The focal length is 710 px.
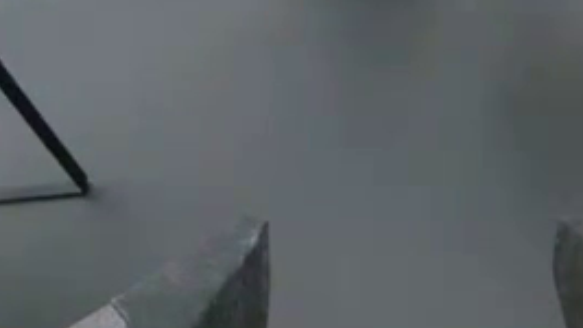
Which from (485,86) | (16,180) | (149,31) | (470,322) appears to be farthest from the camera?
(149,31)

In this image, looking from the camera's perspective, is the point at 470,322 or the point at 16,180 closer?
the point at 470,322

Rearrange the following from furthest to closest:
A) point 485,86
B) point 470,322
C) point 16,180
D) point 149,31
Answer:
point 149,31 > point 16,180 > point 485,86 > point 470,322

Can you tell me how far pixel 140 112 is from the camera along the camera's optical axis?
0.449m

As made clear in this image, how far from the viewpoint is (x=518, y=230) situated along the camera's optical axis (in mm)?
338

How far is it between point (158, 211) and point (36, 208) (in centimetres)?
7.8

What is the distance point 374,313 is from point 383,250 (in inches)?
1.32

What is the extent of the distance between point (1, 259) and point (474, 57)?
29.3cm

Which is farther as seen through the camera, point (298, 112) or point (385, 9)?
point (385, 9)

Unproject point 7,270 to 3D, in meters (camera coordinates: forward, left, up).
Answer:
(0.399, 0.153, -0.057)

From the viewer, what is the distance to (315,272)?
0.352 meters

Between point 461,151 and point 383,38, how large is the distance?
104mm

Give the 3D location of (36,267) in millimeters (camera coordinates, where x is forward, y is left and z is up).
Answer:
(395, 137, -56)

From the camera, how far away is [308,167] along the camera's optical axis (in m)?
0.392

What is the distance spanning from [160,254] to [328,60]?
0.156m

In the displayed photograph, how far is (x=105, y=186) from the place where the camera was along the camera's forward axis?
419 mm

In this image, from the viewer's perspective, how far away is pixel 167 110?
1.459ft

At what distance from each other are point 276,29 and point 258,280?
1.254 ft

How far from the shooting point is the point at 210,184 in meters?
0.401

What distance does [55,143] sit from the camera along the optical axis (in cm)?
38.9

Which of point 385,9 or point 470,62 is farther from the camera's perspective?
point 385,9

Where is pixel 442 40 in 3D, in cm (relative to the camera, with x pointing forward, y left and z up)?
(42.7, -9.3, 7.6)

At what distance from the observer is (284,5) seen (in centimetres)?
48.2
